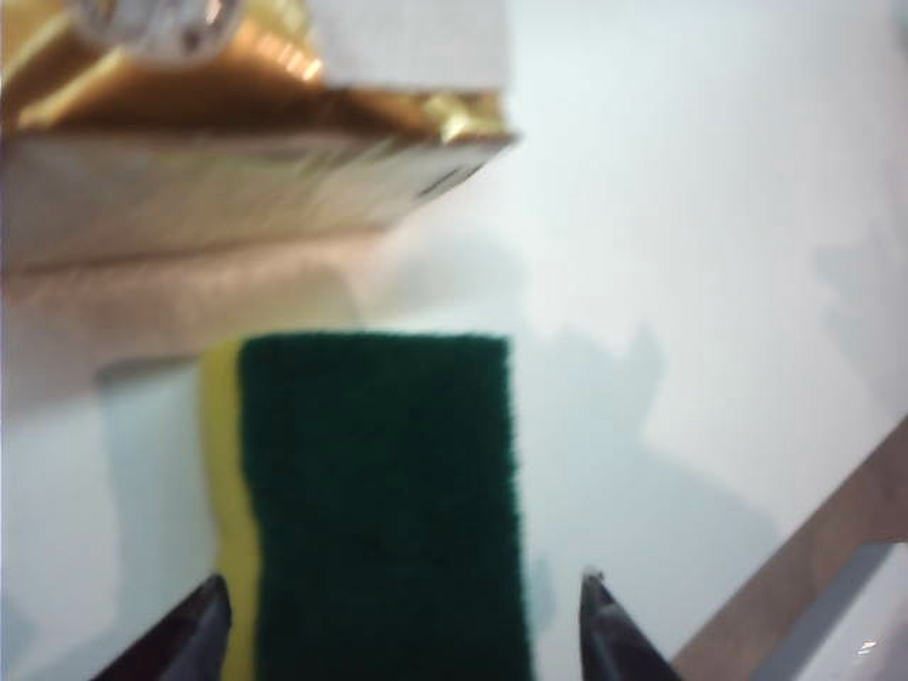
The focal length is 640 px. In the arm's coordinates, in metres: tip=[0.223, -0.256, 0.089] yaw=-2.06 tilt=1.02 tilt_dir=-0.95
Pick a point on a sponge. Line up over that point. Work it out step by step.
Sponge: at (376, 497)
Spot straight below the gripper: (279, 593)
Error right in the image ~ 0.016 m
Error up in the image ~ 0.020 m
Image right, in the arm's axes = (cos(yaw), sin(yaw)) = (cos(-2.06), sin(-2.06)) = (-0.470, -0.883)
Image up, in the arm's axes = (-sin(yaw), cos(yaw)) = (0.883, -0.470)
Move = error right * image right + error up * image up = 0.016 * (-0.470, -0.883) + 0.020 * (0.883, -0.470) = (0.010, -0.024) m
Goal = tip + move = (0.223, -0.256) + (0.010, -0.024) = (0.233, -0.280) m
Distance to move = sqrt(0.010**2 + (-0.024)**2) = 0.026 m
Lined up already (within 0.02 m)? 0.026 >= 0.02, so no
